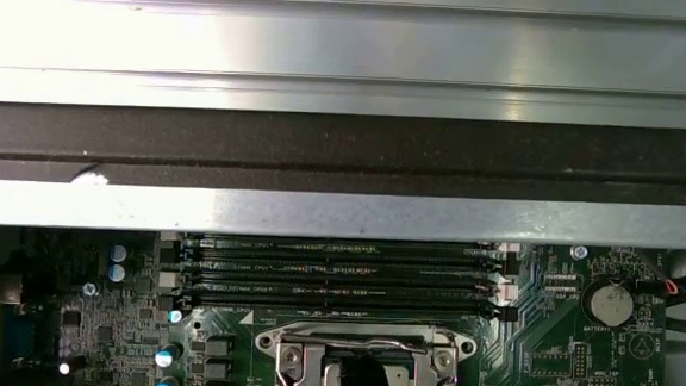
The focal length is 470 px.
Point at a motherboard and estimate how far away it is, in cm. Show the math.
Location: (163, 335)
Endpoints: (1, 360), (663, 360)
Apparent size = 663 - 1 = 662 px
Actual size ≈ 30.5 cm
Distance from the camera = focal length * actual size / apparent size = 470 * 30.5 / 662 = 21.7 cm
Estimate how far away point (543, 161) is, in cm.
7.1
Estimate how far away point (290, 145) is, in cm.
7.0
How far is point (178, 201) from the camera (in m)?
0.071
